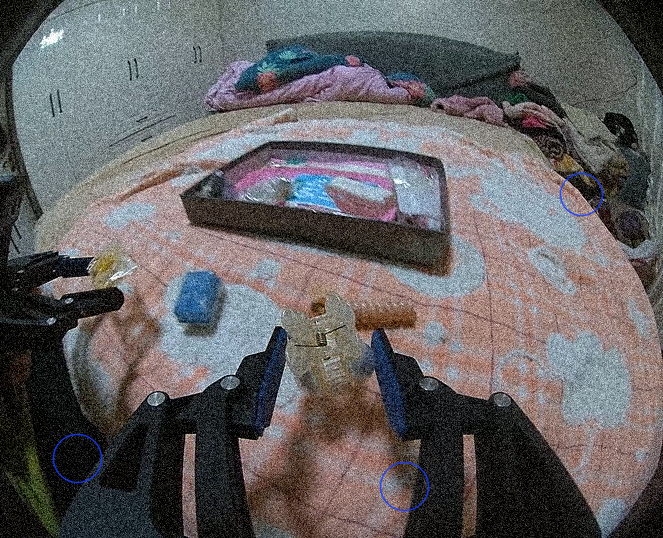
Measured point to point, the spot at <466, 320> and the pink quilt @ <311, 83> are 61.5 in apart.
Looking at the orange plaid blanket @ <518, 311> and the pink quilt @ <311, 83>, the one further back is the pink quilt.
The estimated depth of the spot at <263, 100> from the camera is 50.2 in.
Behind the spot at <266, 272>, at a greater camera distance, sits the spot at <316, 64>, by 37.9 in.
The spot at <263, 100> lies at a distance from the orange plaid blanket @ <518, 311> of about 65.1 in.
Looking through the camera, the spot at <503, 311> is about 6.7 in away.
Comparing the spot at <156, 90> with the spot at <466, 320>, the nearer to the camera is the spot at <466, 320>.
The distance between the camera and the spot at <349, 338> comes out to 4.3 in.
